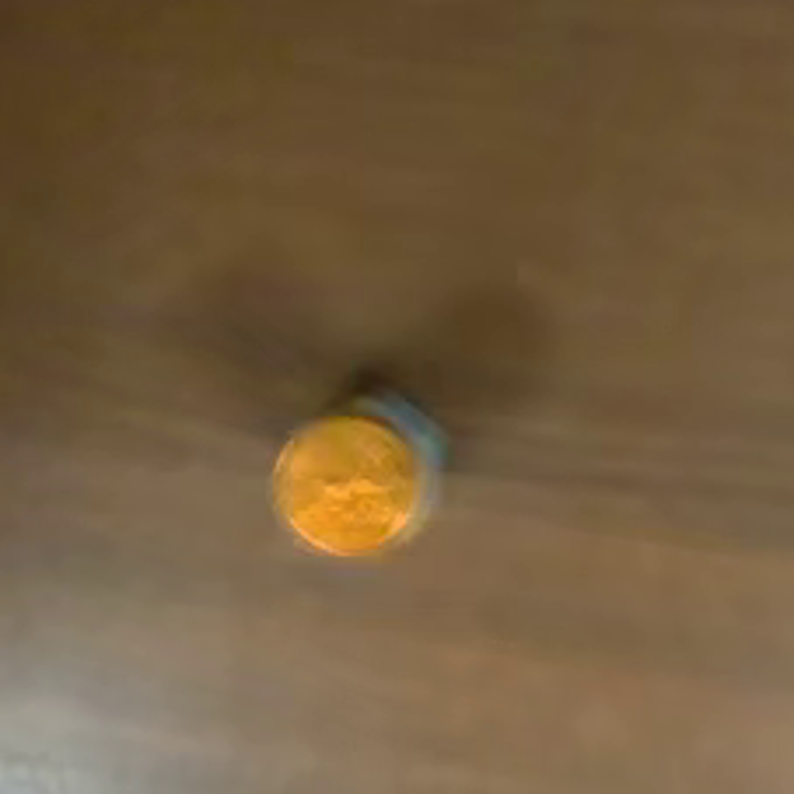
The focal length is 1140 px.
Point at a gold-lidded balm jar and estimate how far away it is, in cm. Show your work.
Location: (358, 463)
Edges: (307, 424), (414, 531)
Size in pixels = √((414 - 307)² + (531 - 424)²) = 151 px
Physical size ≈ 4.2 cm
Depth = focal length · physical size / size in pixels = 1140 · 4.2 / 151 = 31.7 cm
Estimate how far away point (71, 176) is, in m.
0.35
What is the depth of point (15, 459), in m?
0.37
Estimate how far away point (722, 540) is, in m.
0.36
